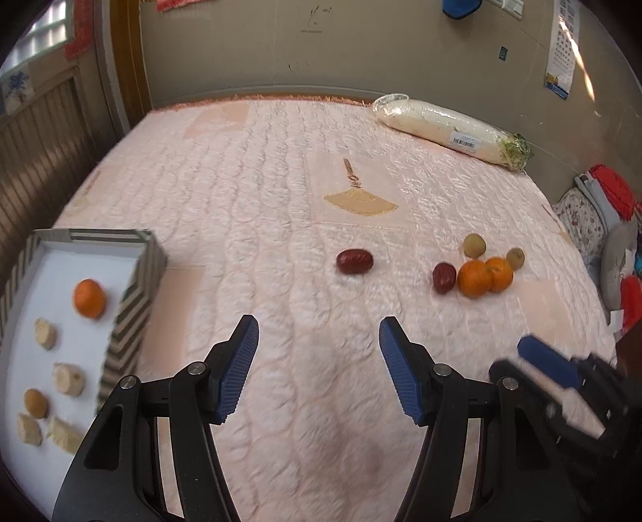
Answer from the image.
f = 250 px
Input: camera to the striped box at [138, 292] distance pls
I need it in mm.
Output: 138 mm.
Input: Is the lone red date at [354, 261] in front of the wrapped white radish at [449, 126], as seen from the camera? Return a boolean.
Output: True
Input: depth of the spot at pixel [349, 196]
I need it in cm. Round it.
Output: 25 cm.
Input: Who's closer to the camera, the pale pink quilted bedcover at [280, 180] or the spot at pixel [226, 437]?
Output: The spot at pixel [226, 437].
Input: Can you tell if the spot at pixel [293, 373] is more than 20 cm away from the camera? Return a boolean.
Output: False
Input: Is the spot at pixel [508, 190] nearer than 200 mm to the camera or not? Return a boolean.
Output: False
